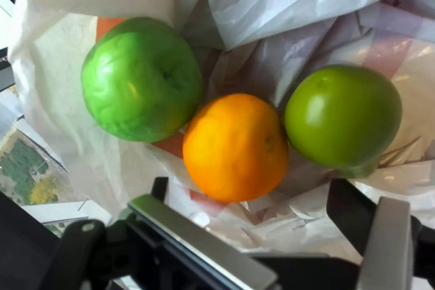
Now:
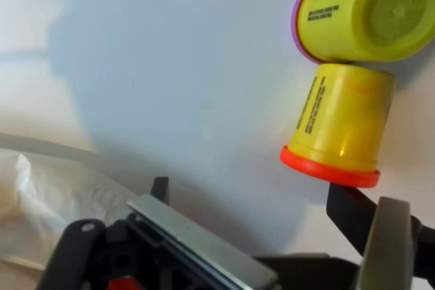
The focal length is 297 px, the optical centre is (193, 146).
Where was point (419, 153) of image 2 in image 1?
out of view
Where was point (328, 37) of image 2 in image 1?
out of view
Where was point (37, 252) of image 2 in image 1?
out of view
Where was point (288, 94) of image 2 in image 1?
out of view
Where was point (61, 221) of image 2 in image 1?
out of view
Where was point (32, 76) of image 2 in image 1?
out of view
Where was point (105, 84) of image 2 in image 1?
out of view
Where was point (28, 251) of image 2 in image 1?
out of view
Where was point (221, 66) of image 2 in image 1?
out of view
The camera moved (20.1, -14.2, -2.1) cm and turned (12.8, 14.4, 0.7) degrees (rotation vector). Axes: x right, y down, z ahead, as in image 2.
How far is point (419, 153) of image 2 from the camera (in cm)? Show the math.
Match in image 1: out of view, so can't triangulate
Depth: about 19.3 cm
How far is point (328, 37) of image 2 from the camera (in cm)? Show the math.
Match in image 1: out of view, so can't triangulate
Depth: about 13.6 cm
